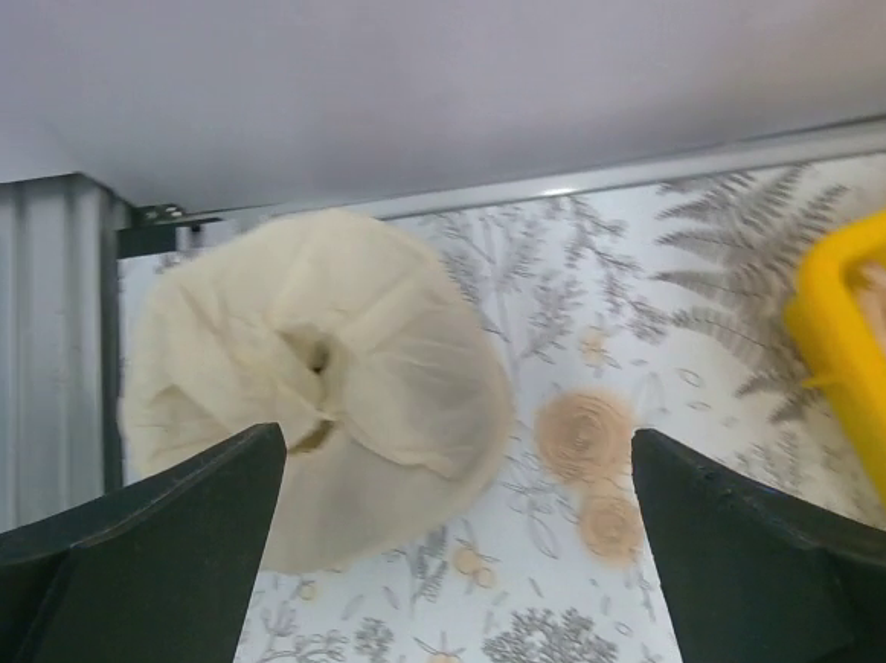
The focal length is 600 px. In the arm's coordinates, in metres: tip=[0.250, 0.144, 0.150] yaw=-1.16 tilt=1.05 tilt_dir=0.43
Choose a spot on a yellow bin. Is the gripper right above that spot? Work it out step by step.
Yellow bin: pixel (885, 410)
Spot straight below the gripper: (459, 448)
Offset right in the image ≈ 0.149 m
Offset up in the image ≈ 0.015 m
Image right, in the arm's axes = (cos(yaw), sin(yaw)) = (cos(-1.16), sin(-1.16)) = (0.399, -0.917)
Image up, in the arm's axes = (-sin(yaw), cos(yaw)) = (0.917, 0.399)
Move = offset right · image right + offset up · image up = 0.149 · (0.399, -0.917) + 0.015 · (0.917, 0.399) = (0.073, -0.131) m
Goal = tip + move = (0.250, 0.144) + (0.073, -0.131) = (0.323, 0.013) m
Length of the move = √(0.073² + (-0.131)²) = 0.150 m
Lined up (within 0.02 m)? 0.150 ≥ 0.02, so no
